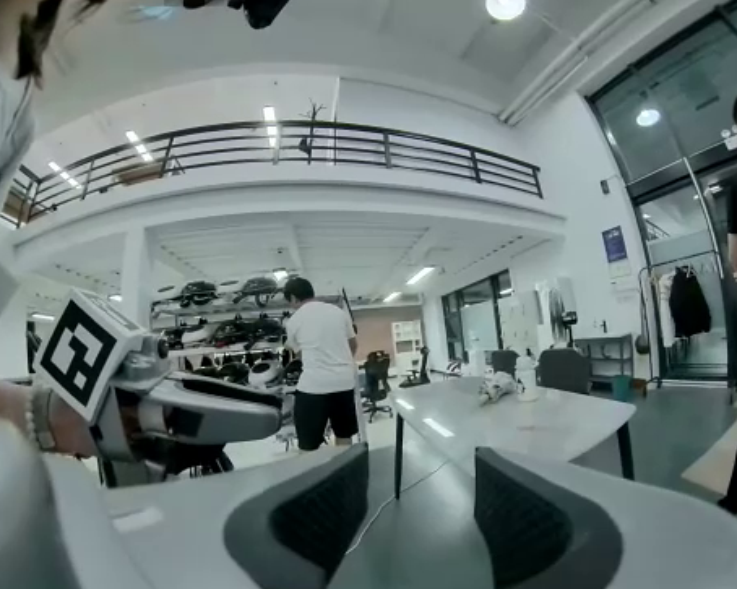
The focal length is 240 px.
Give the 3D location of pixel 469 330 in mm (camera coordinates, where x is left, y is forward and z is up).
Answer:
(-2336, 5277, -803)

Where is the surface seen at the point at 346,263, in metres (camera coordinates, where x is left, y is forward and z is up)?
(0.406, 4.582, 0.567)

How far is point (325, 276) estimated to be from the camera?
202.76 inches

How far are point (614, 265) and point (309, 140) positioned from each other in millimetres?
4108

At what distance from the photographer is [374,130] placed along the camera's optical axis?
9.189ft

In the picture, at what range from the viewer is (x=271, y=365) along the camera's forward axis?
226.4 cm

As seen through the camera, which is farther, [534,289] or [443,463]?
[534,289]

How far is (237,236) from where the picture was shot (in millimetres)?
3177

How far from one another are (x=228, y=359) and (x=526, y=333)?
4135 millimetres

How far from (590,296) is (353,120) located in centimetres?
400.9

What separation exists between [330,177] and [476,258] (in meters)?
3.727

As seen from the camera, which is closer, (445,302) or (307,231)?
(307,231)

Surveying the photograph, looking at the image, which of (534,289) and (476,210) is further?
(534,289)

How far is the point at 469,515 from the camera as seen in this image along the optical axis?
0.962 meters

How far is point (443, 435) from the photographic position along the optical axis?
65.0cm

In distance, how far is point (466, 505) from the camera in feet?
3.460

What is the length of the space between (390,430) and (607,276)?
140.21 inches

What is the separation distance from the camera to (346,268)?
15.817ft

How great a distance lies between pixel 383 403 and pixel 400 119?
465.5cm

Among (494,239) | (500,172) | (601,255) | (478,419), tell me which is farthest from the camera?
(494,239)

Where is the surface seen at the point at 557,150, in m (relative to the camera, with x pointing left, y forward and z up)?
(-2.841, 2.943, 2.445)

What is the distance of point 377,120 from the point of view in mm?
3047

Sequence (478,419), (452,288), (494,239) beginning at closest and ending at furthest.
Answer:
(478,419)
(494,239)
(452,288)
